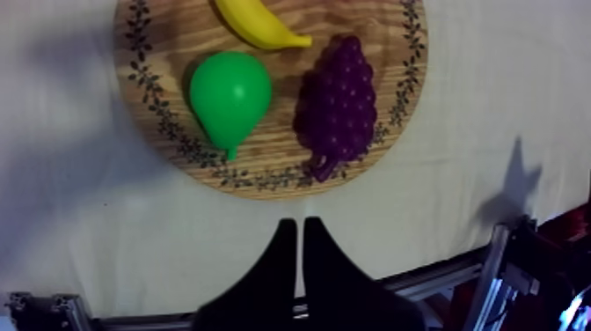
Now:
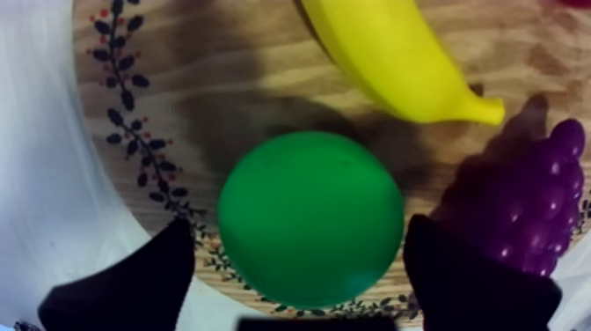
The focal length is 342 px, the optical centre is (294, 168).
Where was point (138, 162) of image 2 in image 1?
[144, 88]
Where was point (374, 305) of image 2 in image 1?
[281, 174]
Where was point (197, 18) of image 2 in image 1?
[175, 18]
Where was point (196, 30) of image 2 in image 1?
[175, 23]
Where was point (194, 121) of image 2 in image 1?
[173, 64]
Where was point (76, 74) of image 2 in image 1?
[115, 45]
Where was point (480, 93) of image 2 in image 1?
[299, 36]
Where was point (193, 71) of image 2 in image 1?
[173, 41]
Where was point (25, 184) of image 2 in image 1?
[62, 119]
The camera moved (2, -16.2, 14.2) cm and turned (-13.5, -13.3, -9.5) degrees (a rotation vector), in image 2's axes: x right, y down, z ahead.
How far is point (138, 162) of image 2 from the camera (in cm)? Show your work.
Match in image 1: (144, 88)
Lens distortion: too large to triangulate
Estimated depth ≈ 15.6 cm
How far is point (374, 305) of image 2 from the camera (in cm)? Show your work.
Match in image 1: (281, 174)
Lens distortion: too large to triangulate
Estimated depth ≈ 20.7 cm
